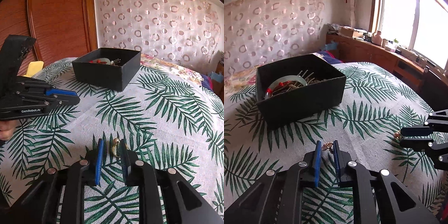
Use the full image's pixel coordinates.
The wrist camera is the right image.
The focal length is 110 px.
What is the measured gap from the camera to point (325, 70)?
186 mm

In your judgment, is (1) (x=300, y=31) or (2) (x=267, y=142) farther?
(1) (x=300, y=31)

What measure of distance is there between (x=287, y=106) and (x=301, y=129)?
39mm

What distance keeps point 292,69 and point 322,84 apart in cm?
11.6

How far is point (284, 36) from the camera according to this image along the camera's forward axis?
132.1 cm

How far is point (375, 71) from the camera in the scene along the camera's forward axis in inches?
12.82

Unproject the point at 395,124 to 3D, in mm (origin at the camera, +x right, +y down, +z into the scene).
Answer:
(110, 21, 173)

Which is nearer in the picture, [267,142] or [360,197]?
[360,197]

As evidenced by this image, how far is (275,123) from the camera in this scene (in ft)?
0.423

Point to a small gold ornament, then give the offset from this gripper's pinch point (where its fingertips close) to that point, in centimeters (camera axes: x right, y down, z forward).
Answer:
(326, 146), offset (0.0, 0.2, -0.3)

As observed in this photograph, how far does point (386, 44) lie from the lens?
3.747 feet

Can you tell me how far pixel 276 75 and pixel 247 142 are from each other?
5.68 inches

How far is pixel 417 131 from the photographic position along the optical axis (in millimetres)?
131

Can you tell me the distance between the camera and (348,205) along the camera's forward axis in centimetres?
8.2

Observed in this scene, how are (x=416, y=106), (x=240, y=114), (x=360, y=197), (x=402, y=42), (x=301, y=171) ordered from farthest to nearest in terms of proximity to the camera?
(x=402, y=42), (x=416, y=106), (x=240, y=114), (x=301, y=171), (x=360, y=197)

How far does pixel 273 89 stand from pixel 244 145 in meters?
0.101

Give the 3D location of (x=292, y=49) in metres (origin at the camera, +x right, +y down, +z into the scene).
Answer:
(-0.764, -1.160, 1.592)

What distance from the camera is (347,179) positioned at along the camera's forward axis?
6.6cm
